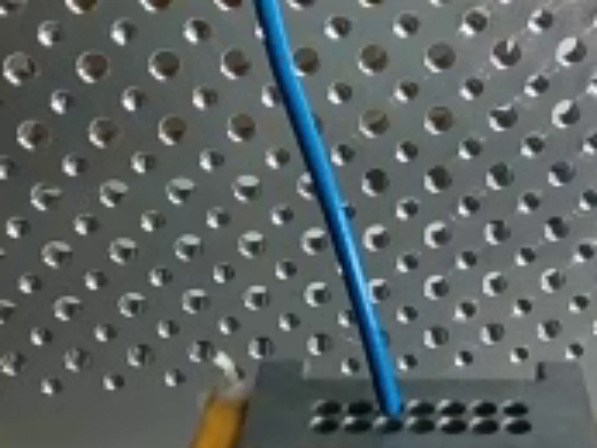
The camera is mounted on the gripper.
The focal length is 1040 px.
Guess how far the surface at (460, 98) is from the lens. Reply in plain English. The surface at (460, 98) sits about 12.4 inches away.
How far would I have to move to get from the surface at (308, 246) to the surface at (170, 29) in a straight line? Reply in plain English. Estimated: 3.2 inches.
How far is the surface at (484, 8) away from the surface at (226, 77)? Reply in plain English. It's about 3.1 inches.
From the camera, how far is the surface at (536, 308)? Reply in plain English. Estimated at 13.8 inches.
